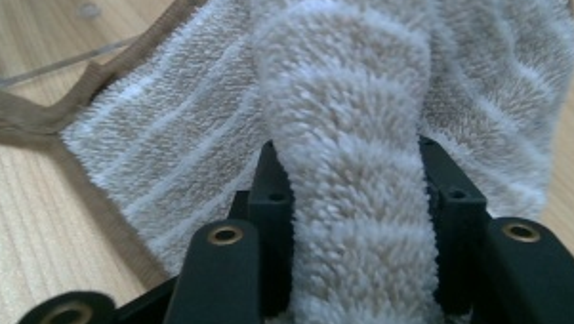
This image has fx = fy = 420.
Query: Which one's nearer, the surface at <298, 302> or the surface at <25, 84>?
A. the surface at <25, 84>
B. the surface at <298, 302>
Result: B
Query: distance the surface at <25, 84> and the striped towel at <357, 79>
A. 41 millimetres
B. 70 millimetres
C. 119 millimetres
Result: C
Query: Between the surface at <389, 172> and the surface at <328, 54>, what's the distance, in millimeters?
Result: 24 millimetres
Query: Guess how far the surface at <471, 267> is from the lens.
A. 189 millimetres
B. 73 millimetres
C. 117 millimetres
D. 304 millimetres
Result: B
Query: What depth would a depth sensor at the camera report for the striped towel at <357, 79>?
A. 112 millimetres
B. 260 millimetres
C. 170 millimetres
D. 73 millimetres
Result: D
